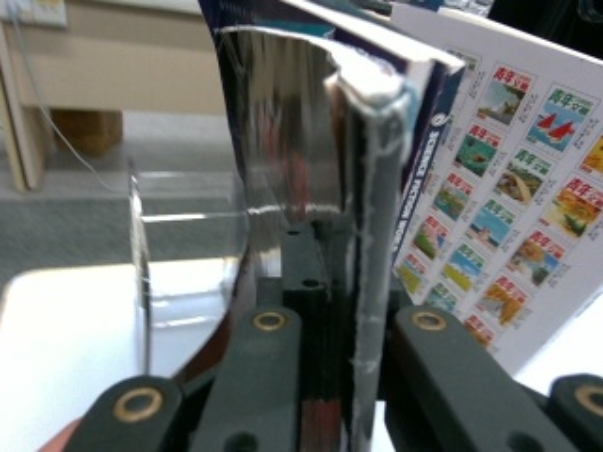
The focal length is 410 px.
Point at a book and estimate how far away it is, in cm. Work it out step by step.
Position in the image: (554, 191)
Opposite edges: (540, 40), (540, 347)
Size in pixels = 347 - 40 = 307 px
Physical size ≈ 17.5 cm
Distance = focal length × physical size / size in pixels = 410 × 17.5 / 307 = 23.4 cm
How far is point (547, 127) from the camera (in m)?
0.224
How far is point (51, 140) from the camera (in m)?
1.659
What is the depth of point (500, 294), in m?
0.261
